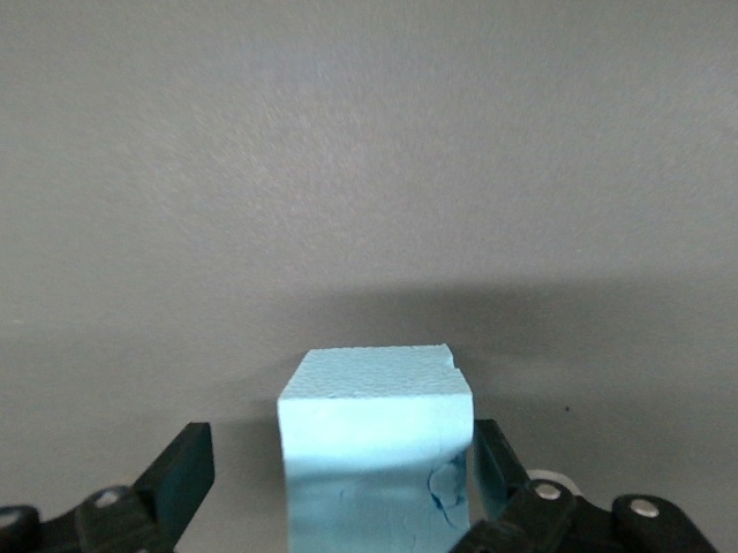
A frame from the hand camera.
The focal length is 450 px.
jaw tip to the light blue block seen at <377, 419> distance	4 cm.
